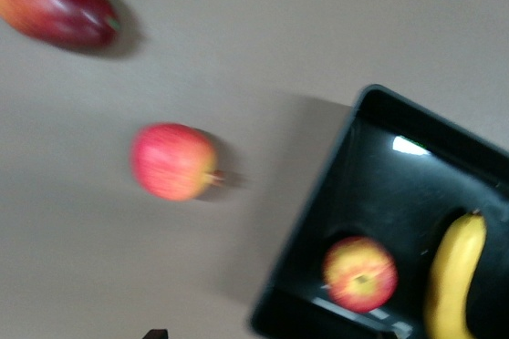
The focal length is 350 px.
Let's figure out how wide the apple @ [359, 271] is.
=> 2.8 in
